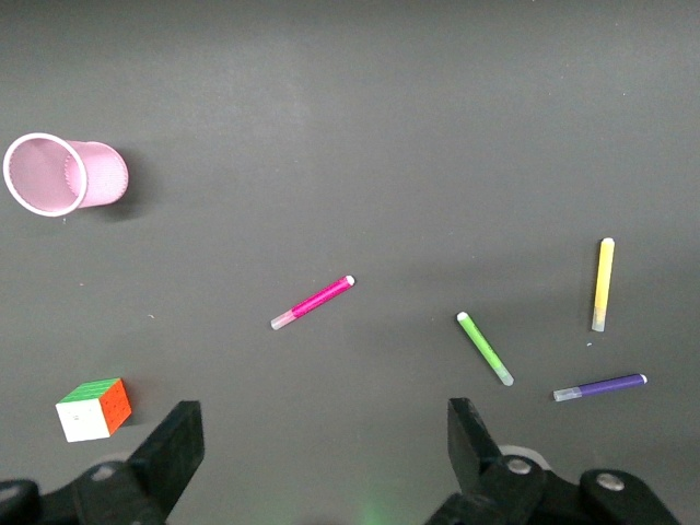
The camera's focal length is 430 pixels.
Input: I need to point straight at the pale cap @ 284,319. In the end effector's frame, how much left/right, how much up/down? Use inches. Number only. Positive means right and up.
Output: (-3.4, -2.0)
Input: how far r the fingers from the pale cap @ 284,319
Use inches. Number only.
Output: 17.5
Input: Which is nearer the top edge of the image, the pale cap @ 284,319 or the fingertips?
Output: the pale cap @ 284,319
